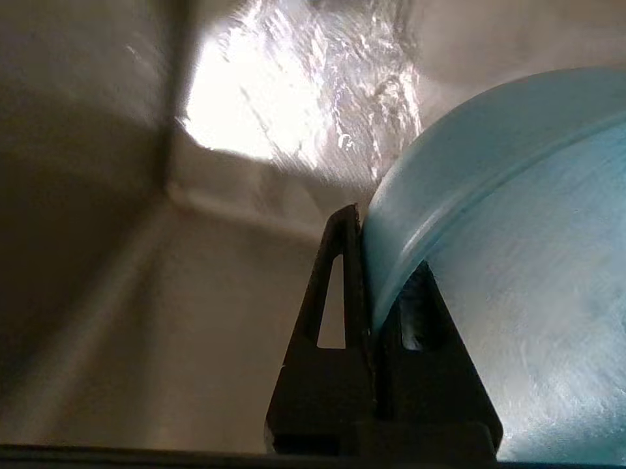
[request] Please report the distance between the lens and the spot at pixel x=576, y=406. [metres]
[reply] 0.15 metres.
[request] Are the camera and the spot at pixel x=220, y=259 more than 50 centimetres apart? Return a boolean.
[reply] False
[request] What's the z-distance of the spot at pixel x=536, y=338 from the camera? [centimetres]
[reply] 15 centimetres.
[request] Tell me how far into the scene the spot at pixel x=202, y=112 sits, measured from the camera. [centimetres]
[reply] 29 centimetres.
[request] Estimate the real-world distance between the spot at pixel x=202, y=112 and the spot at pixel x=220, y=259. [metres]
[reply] 0.10 metres.
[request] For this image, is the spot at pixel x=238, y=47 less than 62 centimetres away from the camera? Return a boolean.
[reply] True
